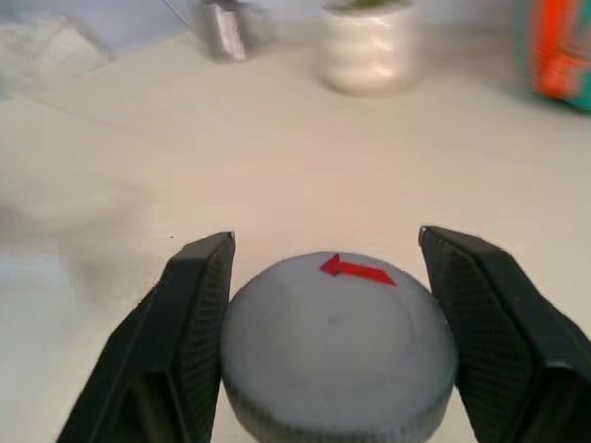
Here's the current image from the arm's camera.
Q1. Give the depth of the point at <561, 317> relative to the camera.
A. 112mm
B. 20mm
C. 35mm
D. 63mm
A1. D

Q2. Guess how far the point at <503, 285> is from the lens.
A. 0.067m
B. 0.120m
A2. A

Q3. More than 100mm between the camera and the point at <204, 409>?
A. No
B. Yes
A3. A

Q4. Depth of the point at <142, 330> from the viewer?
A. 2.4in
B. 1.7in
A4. A

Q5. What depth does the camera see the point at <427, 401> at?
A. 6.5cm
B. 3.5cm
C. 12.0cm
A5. A

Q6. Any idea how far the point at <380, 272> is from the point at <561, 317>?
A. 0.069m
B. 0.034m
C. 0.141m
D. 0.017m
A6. B

